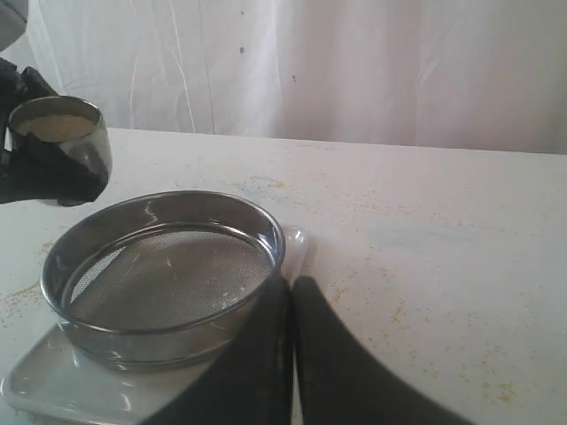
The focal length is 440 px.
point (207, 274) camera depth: 0.431 metres
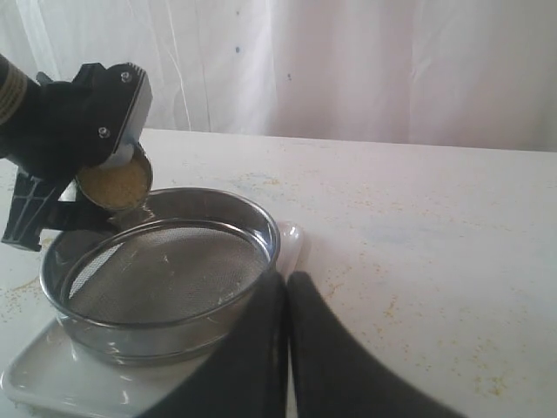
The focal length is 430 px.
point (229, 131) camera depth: 0.882 metres
